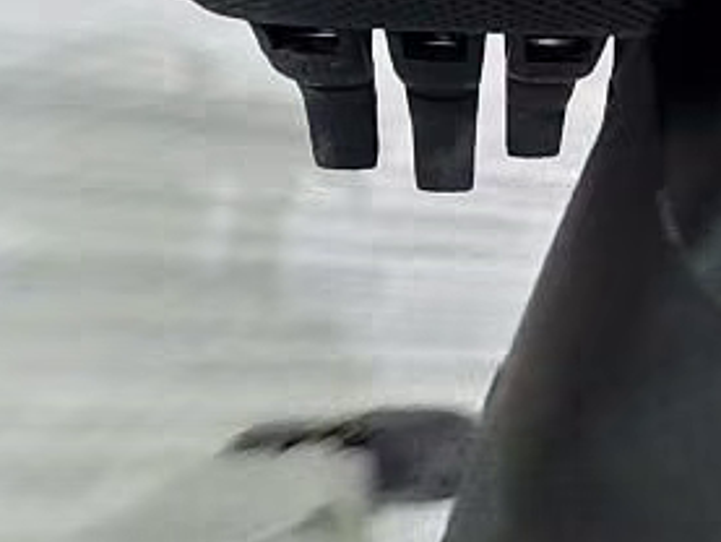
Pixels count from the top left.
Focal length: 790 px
**Question:** For this image, determine the depth of the surface at column 344, row 63. Use inches. Leave out the unit.
**Answer:** 5.3

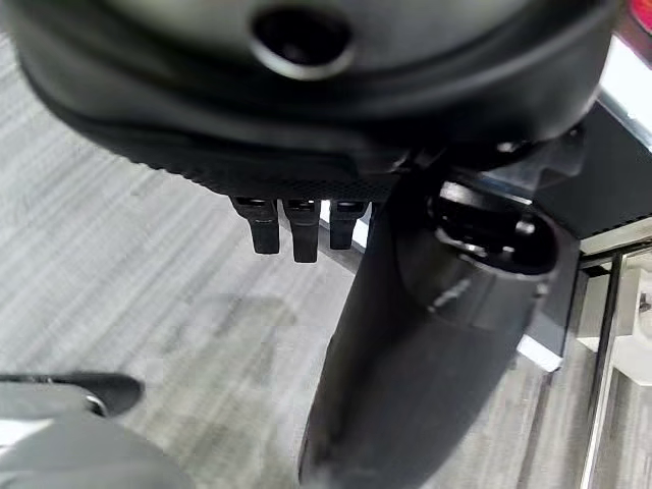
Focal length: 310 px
**Question:** For this image, determine the depth of the surface at column 406, row 41. Use inches. Leave out the unit.
**Answer:** 1.7

